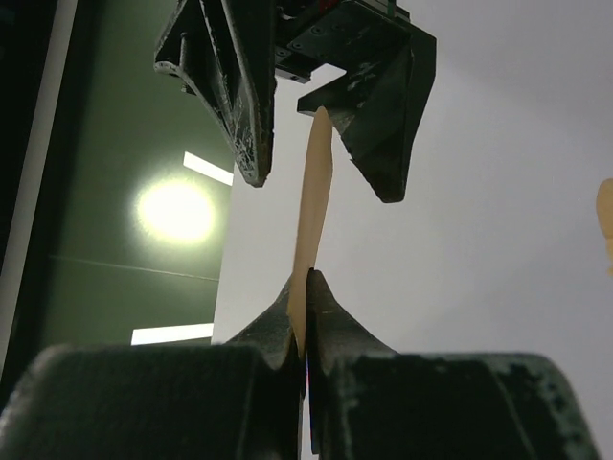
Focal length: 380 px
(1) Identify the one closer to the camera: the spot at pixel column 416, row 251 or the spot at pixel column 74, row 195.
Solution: The spot at pixel column 416, row 251
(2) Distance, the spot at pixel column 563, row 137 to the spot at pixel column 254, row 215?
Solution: 68.3cm
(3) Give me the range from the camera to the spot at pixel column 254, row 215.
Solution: 97.0cm
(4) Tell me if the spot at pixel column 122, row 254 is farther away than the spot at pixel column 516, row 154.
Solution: Yep
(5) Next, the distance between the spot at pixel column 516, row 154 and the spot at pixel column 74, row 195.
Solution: 233.2cm
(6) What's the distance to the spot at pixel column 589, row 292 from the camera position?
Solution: 61.8cm
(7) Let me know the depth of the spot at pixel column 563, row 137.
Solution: 66.0cm
